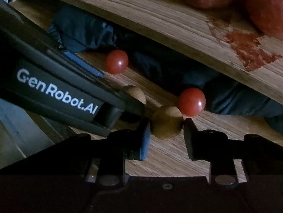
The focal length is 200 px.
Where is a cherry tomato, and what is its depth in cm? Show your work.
Position in the image: (192, 101)
Edge pixels: (183, 91), (199, 113)
Span in pixels = √((199 − 183)² + (113 − 91)²) = 27 px
Physical span ≈ 2.4 cm
Distance from the camera = focal length × physical span / span in pixels = 200 × 2.4 / 27 = 17.8 cm
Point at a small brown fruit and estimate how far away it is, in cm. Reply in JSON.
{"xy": [167, 121], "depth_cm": 14.2}
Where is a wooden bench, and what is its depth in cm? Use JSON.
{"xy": [227, 123], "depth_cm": 17.8}
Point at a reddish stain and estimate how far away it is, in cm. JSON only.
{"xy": [249, 49], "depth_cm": 14.3}
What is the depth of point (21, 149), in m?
0.141
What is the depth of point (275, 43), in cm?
14.9
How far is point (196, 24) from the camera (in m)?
0.154
